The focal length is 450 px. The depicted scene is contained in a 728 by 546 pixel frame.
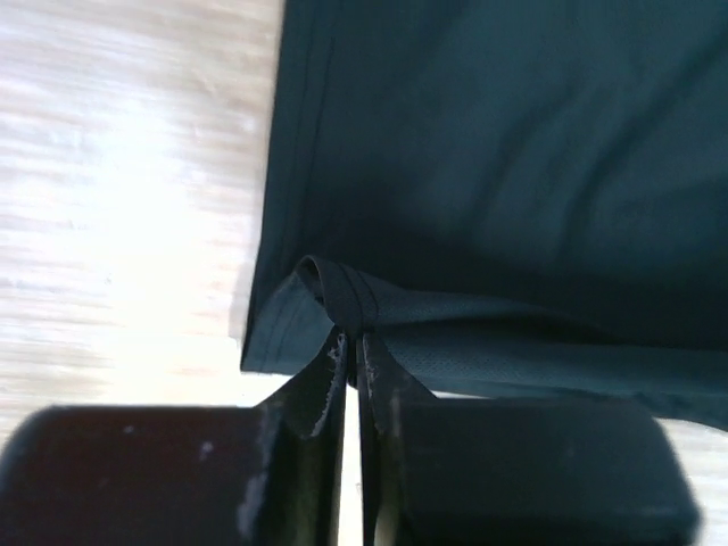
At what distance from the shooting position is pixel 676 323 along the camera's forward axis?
0.26 m

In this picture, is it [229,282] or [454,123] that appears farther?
[229,282]

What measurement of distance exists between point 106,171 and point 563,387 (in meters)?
0.23

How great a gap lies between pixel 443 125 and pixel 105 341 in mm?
192

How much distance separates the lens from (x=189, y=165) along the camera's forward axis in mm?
182

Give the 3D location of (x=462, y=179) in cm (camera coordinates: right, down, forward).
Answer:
(4.4, -4.4, 20.2)

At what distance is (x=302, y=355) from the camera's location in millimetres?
234

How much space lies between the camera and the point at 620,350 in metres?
0.24

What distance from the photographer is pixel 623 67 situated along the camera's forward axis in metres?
0.18

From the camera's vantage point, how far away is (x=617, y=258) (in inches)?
9.21

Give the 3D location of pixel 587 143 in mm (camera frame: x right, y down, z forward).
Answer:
(100, -59, 200)

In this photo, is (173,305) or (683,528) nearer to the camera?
(683,528)

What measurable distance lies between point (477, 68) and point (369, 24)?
0.148 ft

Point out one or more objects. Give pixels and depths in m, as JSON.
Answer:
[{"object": "hem", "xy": [341, 290], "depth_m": 0.168}]

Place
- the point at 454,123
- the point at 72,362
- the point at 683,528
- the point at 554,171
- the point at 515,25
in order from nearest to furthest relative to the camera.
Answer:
the point at 683,528
the point at 515,25
the point at 454,123
the point at 554,171
the point at 72,362

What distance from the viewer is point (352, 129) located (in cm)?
18.0

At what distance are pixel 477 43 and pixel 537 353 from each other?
0.14m

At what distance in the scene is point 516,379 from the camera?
0.21m
